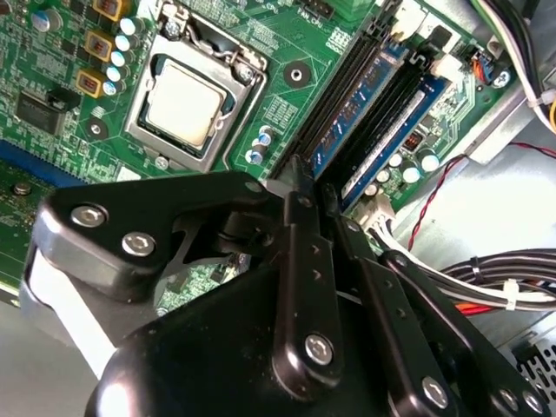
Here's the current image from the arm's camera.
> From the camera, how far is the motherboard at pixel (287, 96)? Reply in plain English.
It's 0.156 metres away.
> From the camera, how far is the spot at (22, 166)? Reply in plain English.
It's 0.180 metres away.
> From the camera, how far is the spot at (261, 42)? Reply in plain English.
It's 0.146 metres away.
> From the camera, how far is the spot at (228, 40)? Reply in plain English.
It's 0.146 metres away.
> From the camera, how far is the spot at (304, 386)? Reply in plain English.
It's 0.062 metres away.
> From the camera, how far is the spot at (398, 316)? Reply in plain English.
It's 0.085 metres away.
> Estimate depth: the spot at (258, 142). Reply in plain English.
That's 0.167 metres.
